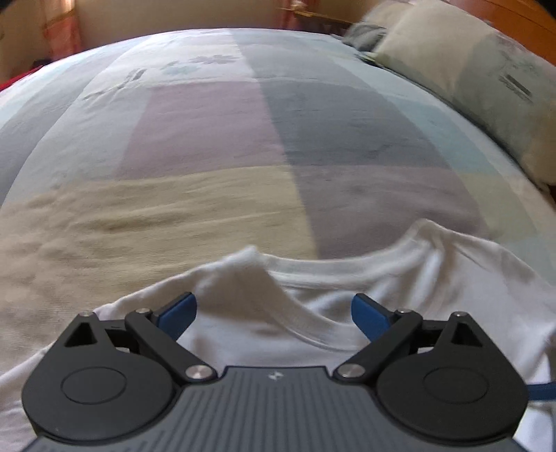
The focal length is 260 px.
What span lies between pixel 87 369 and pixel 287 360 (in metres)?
0.119

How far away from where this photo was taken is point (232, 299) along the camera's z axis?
162mm

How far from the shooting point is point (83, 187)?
20.8 centimetres

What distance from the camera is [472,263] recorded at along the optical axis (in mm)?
206

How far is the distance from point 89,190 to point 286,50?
639 millimetres

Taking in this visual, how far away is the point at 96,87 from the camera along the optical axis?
36.8cm

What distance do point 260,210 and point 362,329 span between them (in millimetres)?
128

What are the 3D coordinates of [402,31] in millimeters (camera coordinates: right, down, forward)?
(391, -621, 540)

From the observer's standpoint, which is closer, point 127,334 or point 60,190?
point 127,334

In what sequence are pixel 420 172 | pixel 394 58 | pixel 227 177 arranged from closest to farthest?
pixel 227 177, pixel 420 172, pixel 394 58

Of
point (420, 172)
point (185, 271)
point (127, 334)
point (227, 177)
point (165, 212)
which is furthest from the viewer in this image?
point (420, 172)

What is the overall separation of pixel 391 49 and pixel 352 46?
299 millimetres

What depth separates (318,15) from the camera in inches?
43.35

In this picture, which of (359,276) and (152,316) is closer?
(152,316)

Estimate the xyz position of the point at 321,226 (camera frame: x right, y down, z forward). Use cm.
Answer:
(3.7, -0.6, 21.0)

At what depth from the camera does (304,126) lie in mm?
306

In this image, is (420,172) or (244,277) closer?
(244,277)

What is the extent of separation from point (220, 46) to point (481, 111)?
713 millimetres

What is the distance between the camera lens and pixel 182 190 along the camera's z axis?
0.219 metres

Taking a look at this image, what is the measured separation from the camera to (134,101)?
322mm

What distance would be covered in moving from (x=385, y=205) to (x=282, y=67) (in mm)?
404

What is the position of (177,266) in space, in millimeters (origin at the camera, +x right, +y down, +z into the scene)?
(-70, 23, 175)

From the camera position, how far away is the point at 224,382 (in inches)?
2.29
